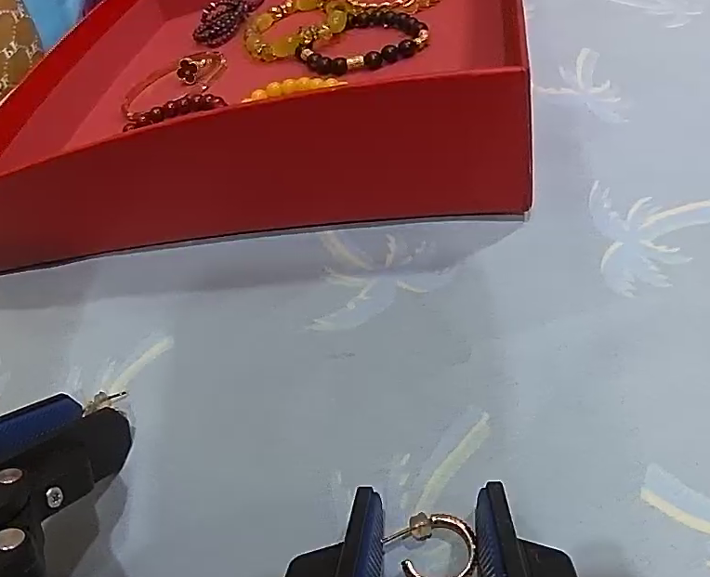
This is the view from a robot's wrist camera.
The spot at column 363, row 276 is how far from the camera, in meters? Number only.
0.171

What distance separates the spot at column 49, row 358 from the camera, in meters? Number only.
0.189

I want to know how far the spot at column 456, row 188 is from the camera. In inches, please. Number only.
6.4

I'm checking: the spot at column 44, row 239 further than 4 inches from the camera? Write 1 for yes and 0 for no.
1

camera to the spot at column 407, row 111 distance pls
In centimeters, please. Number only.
14.4

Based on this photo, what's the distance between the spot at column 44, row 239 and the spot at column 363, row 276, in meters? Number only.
0.133

